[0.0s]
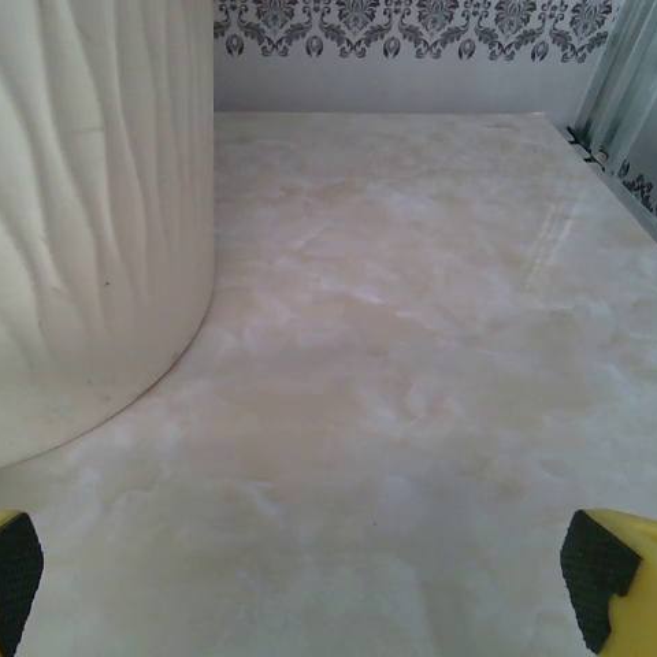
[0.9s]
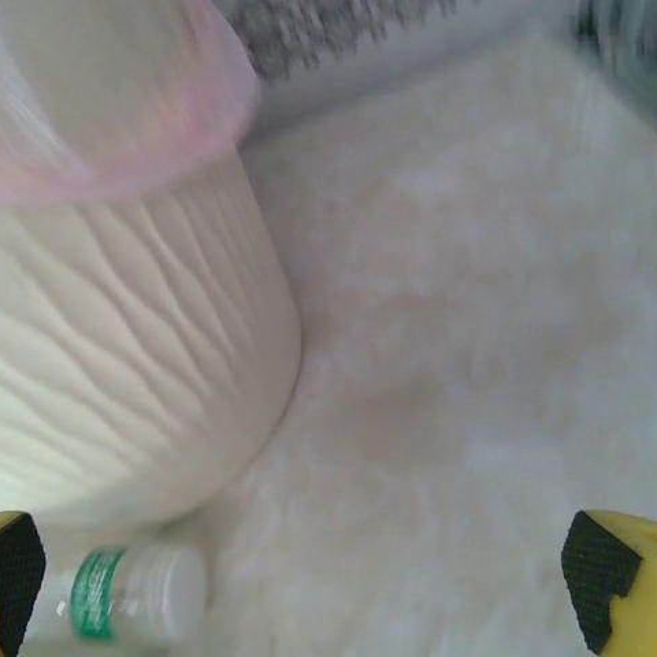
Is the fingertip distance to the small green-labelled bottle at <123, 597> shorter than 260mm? yes
